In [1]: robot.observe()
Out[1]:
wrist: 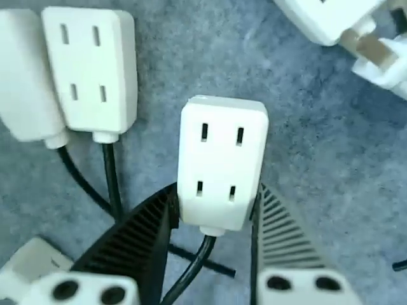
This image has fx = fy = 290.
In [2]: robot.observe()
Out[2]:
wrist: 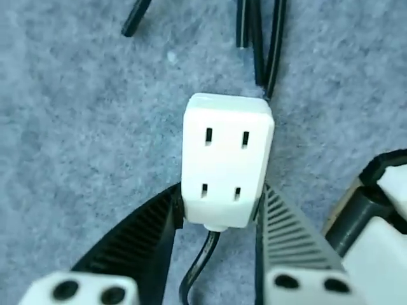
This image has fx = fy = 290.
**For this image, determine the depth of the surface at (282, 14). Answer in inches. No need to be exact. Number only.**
4

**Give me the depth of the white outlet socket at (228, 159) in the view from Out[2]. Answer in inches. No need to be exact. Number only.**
4

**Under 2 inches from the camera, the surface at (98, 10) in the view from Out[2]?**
No

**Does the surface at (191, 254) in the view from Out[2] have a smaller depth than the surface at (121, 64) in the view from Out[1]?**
No

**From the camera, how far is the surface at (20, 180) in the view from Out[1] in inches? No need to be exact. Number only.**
6

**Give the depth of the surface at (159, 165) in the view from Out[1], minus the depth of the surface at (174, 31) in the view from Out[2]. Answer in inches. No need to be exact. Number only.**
2

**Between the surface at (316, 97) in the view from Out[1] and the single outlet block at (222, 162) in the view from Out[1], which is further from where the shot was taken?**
surface at (316, 97) in the view from Out[1]

